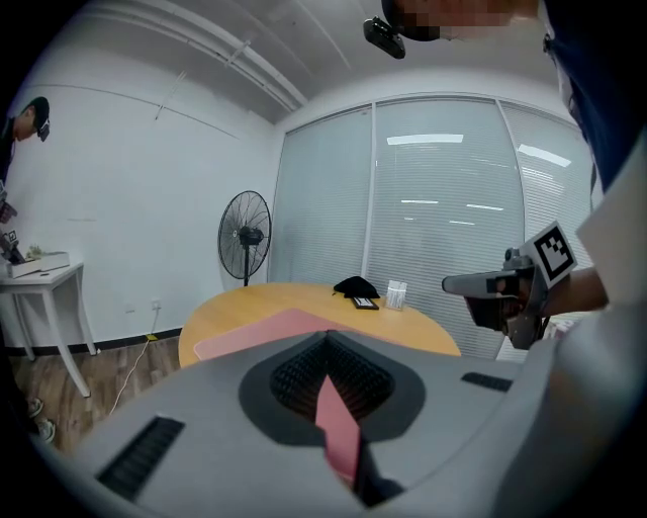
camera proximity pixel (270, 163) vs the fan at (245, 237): the fan at (245, 237)
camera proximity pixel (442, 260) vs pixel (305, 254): pixel (442, 260)
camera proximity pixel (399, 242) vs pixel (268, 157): pixel (399, 242)
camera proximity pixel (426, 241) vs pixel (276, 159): pixel (426, 241)
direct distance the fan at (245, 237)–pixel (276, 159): 1.03 metres
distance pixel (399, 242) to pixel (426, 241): 0.17 metres
